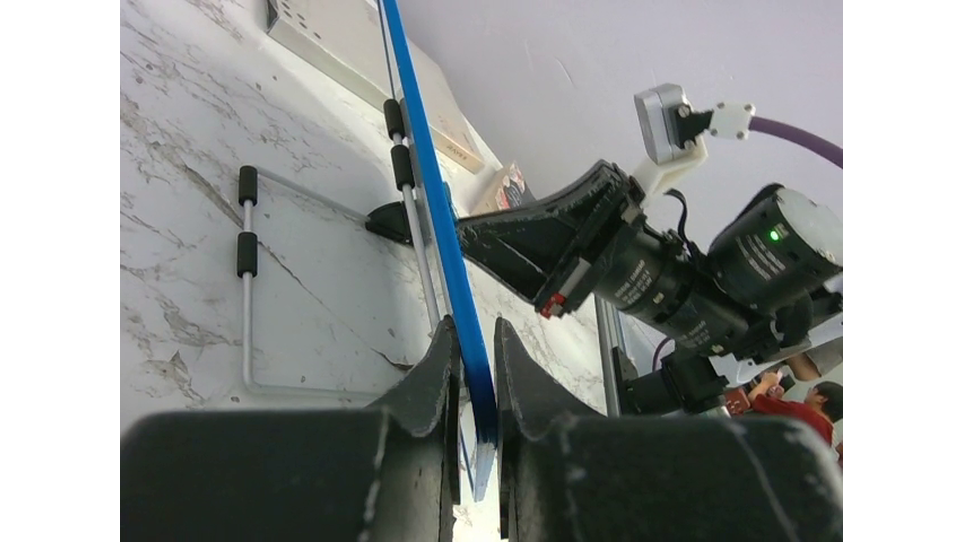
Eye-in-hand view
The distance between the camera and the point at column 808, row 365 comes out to 161.7 cm.
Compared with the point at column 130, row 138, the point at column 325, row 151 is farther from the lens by 13.5 cm.
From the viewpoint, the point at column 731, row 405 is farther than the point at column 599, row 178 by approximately 68.4 cm.
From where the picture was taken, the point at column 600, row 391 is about 61.2 cm away.
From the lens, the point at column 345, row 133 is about 40.8 cm away.
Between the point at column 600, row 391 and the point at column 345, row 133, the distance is 45.9 cm.
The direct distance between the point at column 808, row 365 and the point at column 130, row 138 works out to 199.4 cm.
